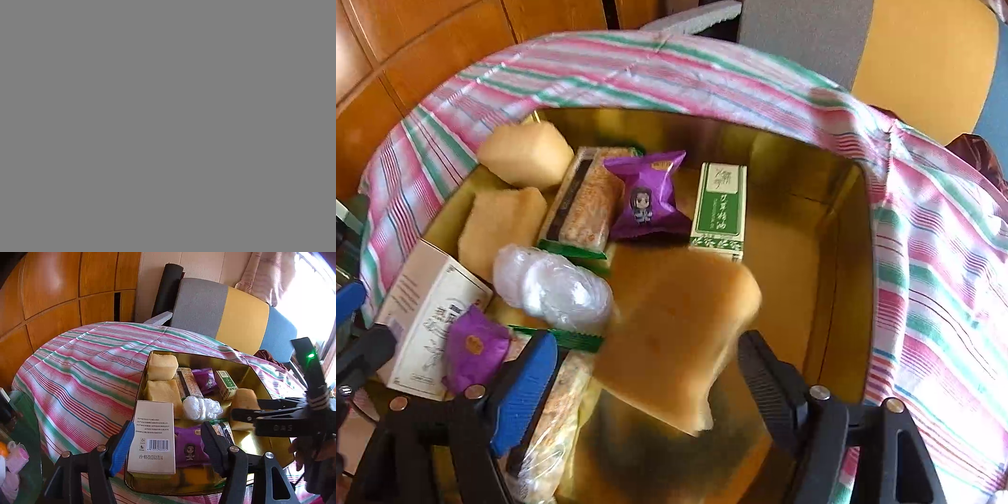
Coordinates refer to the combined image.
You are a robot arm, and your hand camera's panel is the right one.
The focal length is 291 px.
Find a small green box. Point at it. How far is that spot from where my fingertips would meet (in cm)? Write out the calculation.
Where the fingertips would meet: pixel (648, 332), depth: about 12.9 cm
Small green box: pixel (719, 210), depth: about 16.6 cm
Forward = object depth - fingertip depth = 16.6 - 12.9 = 3.7 cm
Right of the fingertips: about 4.2 cm
Down from the fingertips: about -6.1 cm
Distance = sqrt(forward^2 + right^2 + down^2) = sqrt(3.7^2 + 4.2^2 + (-6.1)^2) = 8.3 cm
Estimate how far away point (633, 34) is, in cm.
38.4
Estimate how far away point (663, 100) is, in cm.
28.4
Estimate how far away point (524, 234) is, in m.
0.183
